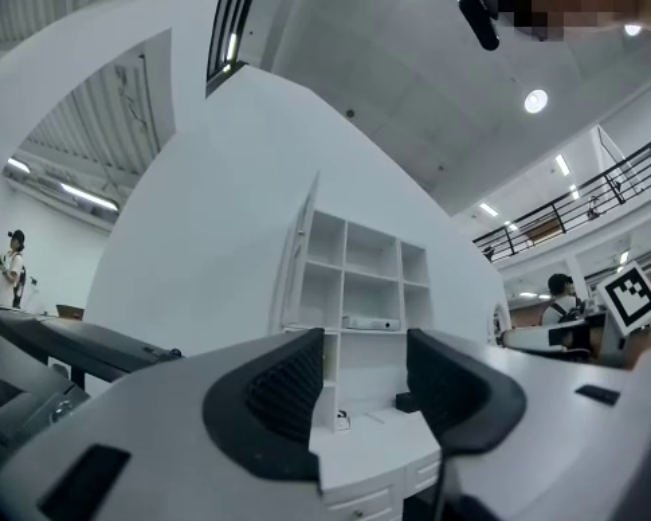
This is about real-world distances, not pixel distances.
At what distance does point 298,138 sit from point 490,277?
9.426 feet

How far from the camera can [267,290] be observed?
1.177 meters

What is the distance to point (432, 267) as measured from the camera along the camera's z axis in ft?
5.824

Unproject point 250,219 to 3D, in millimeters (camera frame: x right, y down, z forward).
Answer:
(-476, -247, 1256)

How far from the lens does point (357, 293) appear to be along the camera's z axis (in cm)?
134.7

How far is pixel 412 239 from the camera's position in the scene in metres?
1.783

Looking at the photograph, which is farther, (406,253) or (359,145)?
(359,145)

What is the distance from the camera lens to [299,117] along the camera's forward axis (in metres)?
1.702

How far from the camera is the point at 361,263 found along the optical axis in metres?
1.455

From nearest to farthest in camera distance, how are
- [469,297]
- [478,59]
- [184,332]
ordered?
[184,332]
[469,297]
[478,59]

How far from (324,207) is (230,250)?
72.5cm

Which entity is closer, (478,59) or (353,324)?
(353,324)

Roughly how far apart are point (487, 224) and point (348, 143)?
738.4 cm

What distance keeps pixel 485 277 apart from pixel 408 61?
4.506m

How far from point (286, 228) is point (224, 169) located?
1.964 ft

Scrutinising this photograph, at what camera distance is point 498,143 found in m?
3.534

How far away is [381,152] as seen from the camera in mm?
2045

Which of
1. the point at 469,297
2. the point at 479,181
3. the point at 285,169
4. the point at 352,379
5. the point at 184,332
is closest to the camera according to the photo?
the point at 184,332

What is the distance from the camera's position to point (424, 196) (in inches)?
83.06

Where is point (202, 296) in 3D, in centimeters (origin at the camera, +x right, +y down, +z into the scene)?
(-65.2, 19.6, 103.4)

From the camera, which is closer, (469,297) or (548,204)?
(469,297)

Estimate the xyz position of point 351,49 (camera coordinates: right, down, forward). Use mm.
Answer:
(319, -4387, 2910)

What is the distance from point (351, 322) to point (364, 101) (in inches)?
200.13
